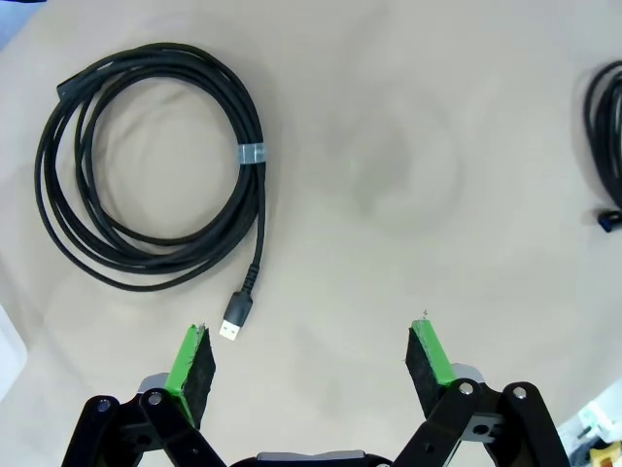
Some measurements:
In this image, the depth of the surface at x=272, y=381 is roughly 9.7 inches.
In this image, the depth of the table at pixel x=436, y=146 is roughly 8.1 inches.
In this image, the depth of the surface at x=501, y=353 is roughly 9.9 inches.
In this image, the depth of the surface at x=164, y=323 is roughly 9.1 inches.
In this image, the depth of the surface at x=395, y=35 is roughly 7.3 inches.
In this image, the depth of the surface at x=75, y=405 is roughly 9.9 inches.
The range from the camera to the surface at x=347, y=136 is 7.9 inches.
Relative to the camera, the surface at x=99, y=172 sits at a depth of 7.9 inches.
